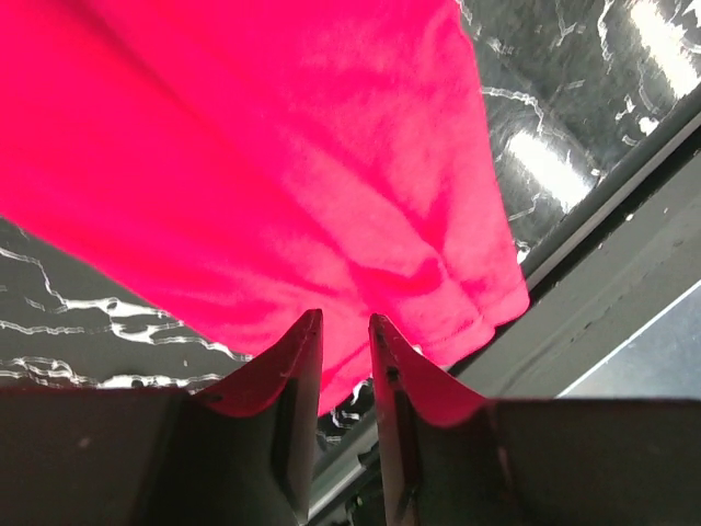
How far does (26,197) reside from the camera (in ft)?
0.569

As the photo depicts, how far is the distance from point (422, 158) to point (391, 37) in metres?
0.054

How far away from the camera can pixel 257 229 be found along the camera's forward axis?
20.6 cm

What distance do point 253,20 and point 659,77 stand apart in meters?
0.209

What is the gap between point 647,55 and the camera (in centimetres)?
21.3

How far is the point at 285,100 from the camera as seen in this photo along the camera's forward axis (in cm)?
17.2

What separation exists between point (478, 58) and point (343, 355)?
184 mm

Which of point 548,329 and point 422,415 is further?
point 548,329

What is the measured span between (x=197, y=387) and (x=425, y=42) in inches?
9.12

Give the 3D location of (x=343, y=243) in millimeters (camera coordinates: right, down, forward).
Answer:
(-4, -11, 209)

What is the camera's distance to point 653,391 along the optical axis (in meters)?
0.428

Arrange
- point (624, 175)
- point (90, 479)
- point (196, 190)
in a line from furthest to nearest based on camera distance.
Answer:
point (624, 175) → point (196, 190) → point (90, 479)

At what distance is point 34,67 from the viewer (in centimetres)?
15.1

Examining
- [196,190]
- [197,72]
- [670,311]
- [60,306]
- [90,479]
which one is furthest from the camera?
[670,311]

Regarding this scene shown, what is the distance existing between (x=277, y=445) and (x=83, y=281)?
180mm

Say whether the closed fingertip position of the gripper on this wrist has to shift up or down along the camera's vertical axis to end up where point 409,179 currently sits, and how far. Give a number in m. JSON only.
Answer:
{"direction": "up", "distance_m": 0.061}

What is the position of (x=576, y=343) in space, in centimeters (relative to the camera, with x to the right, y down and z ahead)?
(18.1, 6.2, 34.2)

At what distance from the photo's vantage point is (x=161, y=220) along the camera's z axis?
7.66 inches

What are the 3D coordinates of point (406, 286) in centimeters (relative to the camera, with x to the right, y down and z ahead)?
(2.9, 1.0, 22.6)

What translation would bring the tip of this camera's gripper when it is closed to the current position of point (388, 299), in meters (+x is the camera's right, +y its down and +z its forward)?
(0.021, -0.002, 0.082)

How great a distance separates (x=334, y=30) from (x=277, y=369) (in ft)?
0.434

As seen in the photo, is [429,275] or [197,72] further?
[429,275]

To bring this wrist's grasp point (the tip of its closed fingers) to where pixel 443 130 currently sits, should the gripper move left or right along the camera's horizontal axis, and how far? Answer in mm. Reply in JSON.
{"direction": "right", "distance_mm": 43}

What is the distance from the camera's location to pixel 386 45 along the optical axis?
0.167 m

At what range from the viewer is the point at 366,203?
197 millimetres

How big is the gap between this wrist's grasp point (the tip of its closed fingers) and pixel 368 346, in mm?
131
